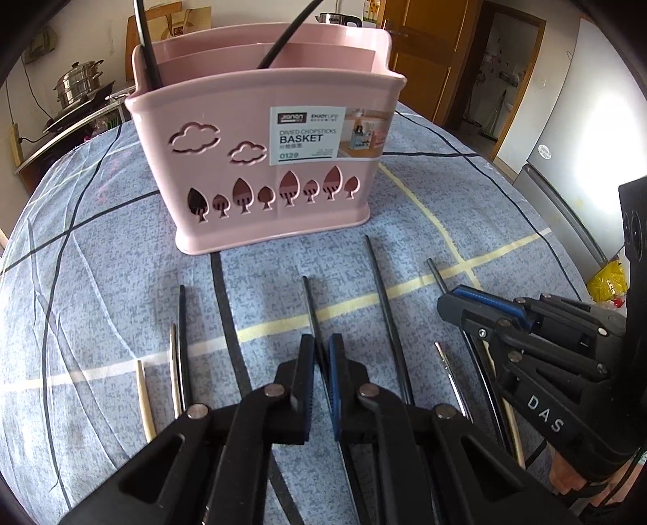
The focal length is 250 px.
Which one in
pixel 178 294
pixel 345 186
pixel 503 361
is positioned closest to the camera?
pixel 503 361

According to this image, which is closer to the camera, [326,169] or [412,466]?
[412,466]

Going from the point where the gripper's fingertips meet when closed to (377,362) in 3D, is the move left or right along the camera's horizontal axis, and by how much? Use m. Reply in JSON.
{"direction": "right", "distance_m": 0.031}

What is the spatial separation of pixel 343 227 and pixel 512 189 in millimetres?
278

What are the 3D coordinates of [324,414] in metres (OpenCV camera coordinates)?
(0.002, 0.066, 0.107)

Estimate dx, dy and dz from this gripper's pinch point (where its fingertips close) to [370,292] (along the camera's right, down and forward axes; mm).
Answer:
(31, -26, 17)

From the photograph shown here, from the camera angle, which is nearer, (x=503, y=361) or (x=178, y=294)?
(x=503, y=361)

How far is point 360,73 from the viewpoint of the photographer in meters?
0.09

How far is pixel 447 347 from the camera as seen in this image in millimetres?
131

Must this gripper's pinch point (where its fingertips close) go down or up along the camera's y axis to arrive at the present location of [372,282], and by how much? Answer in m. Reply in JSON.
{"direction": "up", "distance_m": 0.032}

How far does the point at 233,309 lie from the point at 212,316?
1.3 cm

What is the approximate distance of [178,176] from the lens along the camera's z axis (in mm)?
108

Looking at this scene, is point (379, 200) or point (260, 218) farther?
point (379, 200)

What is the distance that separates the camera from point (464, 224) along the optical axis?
192 millimetres

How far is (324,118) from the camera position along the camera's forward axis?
107 millimetres

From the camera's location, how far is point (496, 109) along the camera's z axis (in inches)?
90.59

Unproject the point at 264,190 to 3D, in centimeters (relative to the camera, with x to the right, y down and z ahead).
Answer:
(-3.3, -5.1, 13.8)

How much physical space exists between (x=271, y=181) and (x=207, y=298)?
0.252ft

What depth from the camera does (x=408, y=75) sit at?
3.252 ft

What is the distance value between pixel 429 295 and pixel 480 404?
0.08 meters

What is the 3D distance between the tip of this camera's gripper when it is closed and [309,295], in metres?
0.03

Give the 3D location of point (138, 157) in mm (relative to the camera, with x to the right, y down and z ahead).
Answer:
(-222, -147, 217)

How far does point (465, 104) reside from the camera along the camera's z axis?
2116 millimetres

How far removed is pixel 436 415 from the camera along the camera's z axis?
0.211ft

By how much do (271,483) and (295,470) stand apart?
0.54 inches

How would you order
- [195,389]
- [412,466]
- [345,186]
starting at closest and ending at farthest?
[412,466], [195,389], [345,186]

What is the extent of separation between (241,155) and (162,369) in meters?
0.12
